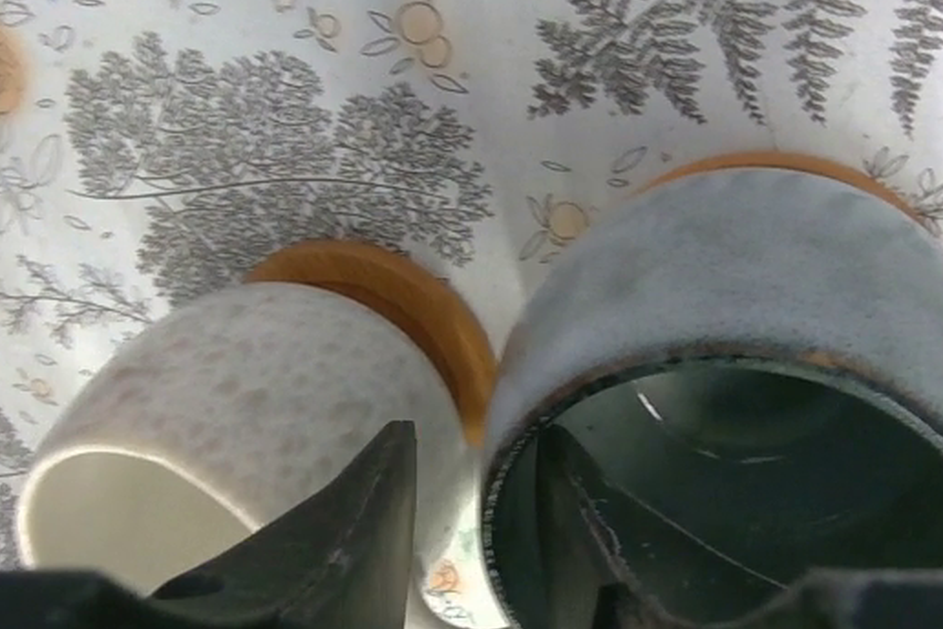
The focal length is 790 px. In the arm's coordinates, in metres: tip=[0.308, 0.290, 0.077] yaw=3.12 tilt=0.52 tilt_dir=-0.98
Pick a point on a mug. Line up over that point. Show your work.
Mug: pixel (238, 401)
Going straight down, the gripper lands at: (564, 300)
Error right in the image ≈ -0.048 m
Error up in the image ≈ 0.004 m
Image right, in the arm's axes = (cos(yaw), sin(yaw)) = (cos(3.12), sin(3.12)) = (-1.000, 0.022)
Image up, in the arm's axes = (-sin(yaw), cos(yaw)) = (-0.022, -1.000)
Move = error right × image right + error up × image up = -0.048 × (-1.000, 0.022) + 0.004 × (-0.022, -1.000) = (0.048, -0.005) m
Goal = tip + move = (0.308, 0.290) + (0.048, -0.005) = (0.356, 0.285) m
Distance to move = √(0.048² + (-0.005)²) = 0.048 m
Lined up before moving (within 0.02 m)? 0.048 ≥ 0.02, so no
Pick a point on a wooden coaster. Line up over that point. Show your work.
Wooden coaster: pixel (357, 271)
Going straight down, the gripper lands at: (564, 300)
Error right in the image ≈ -0.056 m
Error up in the image ≈ 0.006 m
Image right, in the arm's axes = (cos(yaw), sin(yaw)) = (cos(3.12), sin(3.12)) = (-1.000, 0.022)
Image up, in the arm's axes = (-sin(yaw), cos(yaw)) = (-0.022, -1.000)
Move = error right × image right + error up × image up = -0.056 × (-1.000, 0.022) + 0.006 × (-0.022, -1.000) = (0.056, -0.007) m
Goal = tip + move = (0.308, 0.290) + (0.056, -0.007) = (0.364, 0.283) m
Distance to move = √(0.056² + (-0.007)²) = 0.056 m
Lined up before moving (within 0.02 m)? 0.056 ≥ 0.02, so no
